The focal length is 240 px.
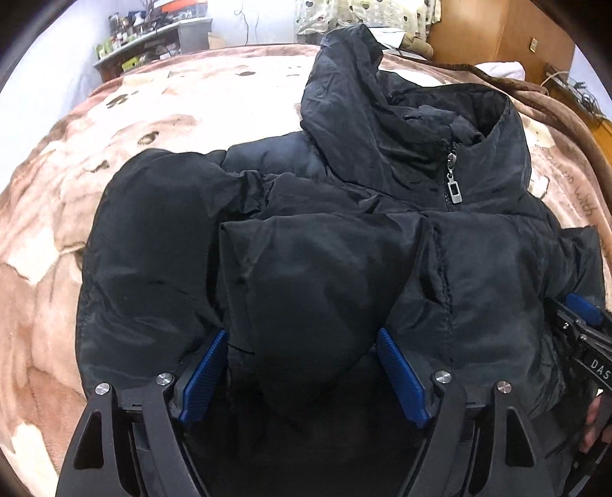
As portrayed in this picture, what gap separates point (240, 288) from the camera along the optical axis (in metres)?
0.096

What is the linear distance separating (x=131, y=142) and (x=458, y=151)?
39.0 cm

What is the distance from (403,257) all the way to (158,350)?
0.381 feet

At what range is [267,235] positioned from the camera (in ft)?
0.306

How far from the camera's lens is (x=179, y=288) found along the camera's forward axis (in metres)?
0.093

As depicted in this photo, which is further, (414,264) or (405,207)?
(405,207)

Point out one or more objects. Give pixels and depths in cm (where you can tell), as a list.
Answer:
- black jacket (329, 268): 9.1 cm
- plush brown-and-cream blanket (50, 214)

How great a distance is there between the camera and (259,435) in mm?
83

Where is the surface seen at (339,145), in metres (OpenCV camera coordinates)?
(0.027, -0.089, 0.154)

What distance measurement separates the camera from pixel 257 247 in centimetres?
9.3

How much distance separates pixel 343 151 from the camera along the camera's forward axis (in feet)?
0.503

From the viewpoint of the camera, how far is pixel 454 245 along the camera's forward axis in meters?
0.104

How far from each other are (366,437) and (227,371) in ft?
0.225

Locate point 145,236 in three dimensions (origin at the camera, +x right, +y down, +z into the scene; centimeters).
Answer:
(-6.9, -1.3, 8.6)

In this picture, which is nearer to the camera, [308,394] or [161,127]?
[308,394]

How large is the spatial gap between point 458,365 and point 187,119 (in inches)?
15.27

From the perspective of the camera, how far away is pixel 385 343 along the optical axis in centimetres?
9.2

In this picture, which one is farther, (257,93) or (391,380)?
(257,93)
